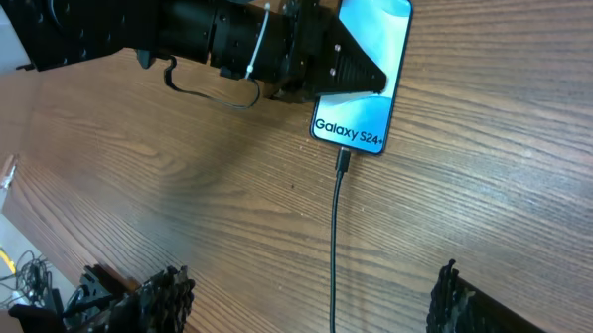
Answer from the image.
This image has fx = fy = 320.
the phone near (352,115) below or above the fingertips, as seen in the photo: above
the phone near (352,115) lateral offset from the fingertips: 3.4 cm right
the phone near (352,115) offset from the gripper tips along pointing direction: 23.6 cm
